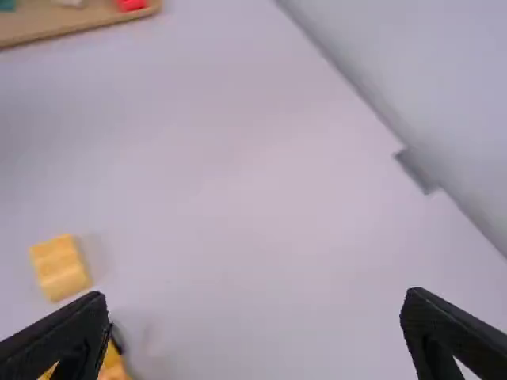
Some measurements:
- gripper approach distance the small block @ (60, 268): 12.5 centimeters
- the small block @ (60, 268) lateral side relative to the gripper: left
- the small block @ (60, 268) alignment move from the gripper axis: left: 15.7 centimeters; down: 8.9 centimeters
